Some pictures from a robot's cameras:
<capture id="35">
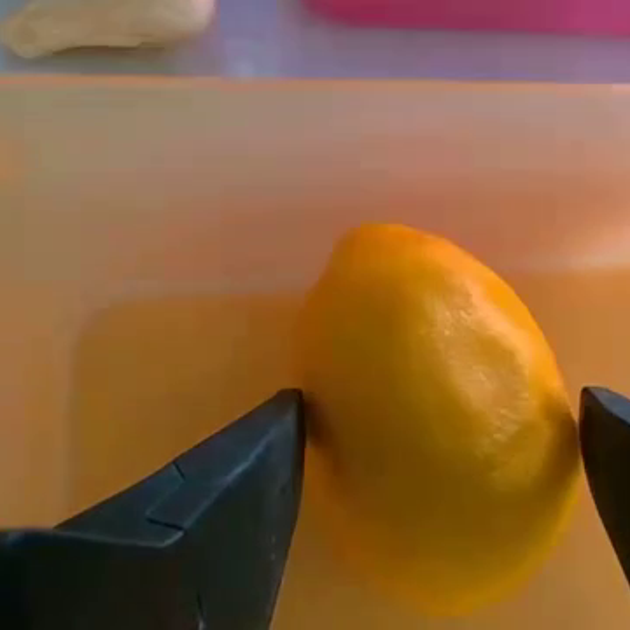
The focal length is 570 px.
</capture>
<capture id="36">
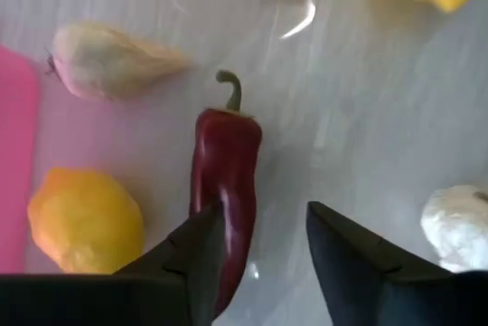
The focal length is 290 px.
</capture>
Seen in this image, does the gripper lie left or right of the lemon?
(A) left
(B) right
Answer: (B) right
